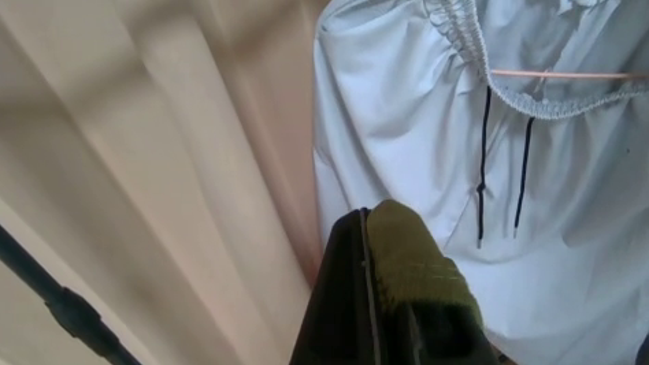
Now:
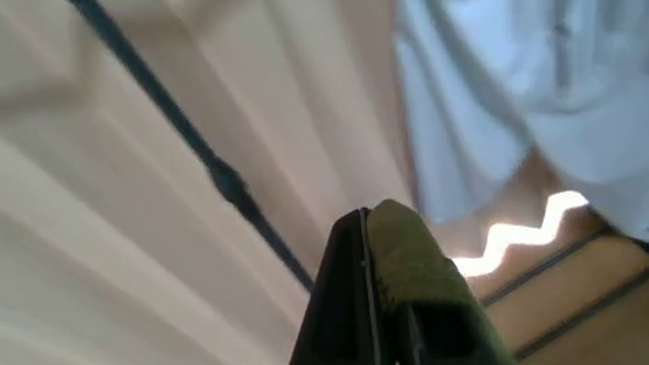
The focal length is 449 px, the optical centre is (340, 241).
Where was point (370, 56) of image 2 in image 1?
[287, 172]
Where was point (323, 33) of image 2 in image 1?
[237, 142]
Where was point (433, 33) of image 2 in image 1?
[354, 164]
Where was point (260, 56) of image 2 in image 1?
[159, 158]
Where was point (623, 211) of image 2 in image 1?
[534, 359]
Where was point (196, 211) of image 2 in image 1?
hidden
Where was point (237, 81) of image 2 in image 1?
[128, 180]
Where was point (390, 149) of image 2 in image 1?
[304, 262]
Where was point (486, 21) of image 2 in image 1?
[408, 166]
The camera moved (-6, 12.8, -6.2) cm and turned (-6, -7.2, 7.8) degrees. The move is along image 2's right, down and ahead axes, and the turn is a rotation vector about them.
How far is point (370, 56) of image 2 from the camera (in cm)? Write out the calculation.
Same point in image 1: (287, 172)
Lens distortion: small
Without the rotation = (287, 172) rotated by (6, 7.2, -7.8) degrees = (331, 128)
Parallax in y = 128 - 56 = 72 px
Pixels from centre = 128 - 241 = -113 px
Depth = (focal length * move down - pixels from centre * move ahead) / parallax = (449 * 12.8 - (-113) * (-6.2)) / 72 = (5747.2 - 700.6) / 72 = 5046.6 / 72 = 70.1 cm
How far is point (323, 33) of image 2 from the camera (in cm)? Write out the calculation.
Same point in image 1: (237, 142)
Lens distortion: small
Without the rotation = (237, 142) rotated by (6, 7.2, -7.8) degrees = (277, 106)
Parallax in y = 106 - 33 = 73 px
Pixels from centre = 106 - 241 = -135 px
Depth = (focal length * move down - pixels from centre * move ahead) / parallax = (449 * 12.8 - (-135) * (-6.2)) / 73 = (5747.2 - 837) / 73 = 4910.2 / 73 = 67.3 cm
